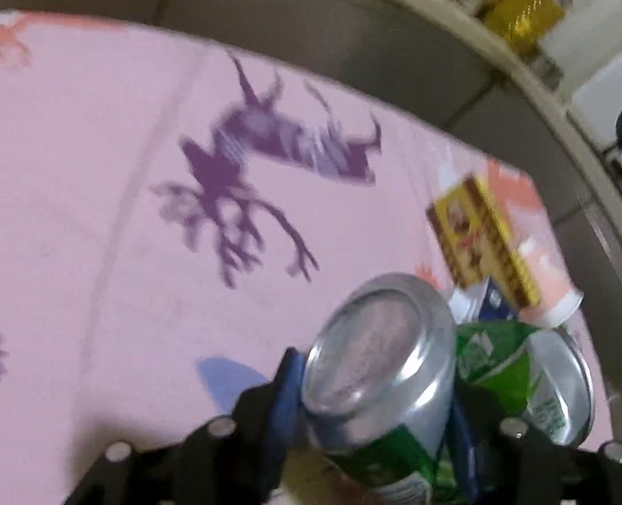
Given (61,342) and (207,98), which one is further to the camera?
(207,98)

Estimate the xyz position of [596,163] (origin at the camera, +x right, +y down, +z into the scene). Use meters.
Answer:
(0.574, -0.198, 0.551)

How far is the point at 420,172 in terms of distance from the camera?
1.147 ft

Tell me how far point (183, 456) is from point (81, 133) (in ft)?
0.70

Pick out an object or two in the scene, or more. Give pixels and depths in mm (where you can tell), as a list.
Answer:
- yellow box (482,240): 260 mm
- green drink can (384,373)
- cluttered counter (506,42)
- pink tablecloth (70,199): 168 mm

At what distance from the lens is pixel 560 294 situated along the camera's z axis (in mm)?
264

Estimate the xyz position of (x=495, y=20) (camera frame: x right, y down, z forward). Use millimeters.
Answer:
(489, -685, 769)

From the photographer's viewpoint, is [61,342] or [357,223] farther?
[357,223]

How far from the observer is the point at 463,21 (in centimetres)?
53.0

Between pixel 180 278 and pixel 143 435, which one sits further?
pixel 180 278

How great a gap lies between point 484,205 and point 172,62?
0.943 ft

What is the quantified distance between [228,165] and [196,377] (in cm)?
13.9

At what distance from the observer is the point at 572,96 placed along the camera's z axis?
940 mm

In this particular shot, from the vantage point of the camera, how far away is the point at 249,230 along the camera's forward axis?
21.7 cm

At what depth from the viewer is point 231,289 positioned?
0.631ft

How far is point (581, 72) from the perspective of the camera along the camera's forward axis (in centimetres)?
83.9

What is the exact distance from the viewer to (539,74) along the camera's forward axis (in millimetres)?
863

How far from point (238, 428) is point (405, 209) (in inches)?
10.17
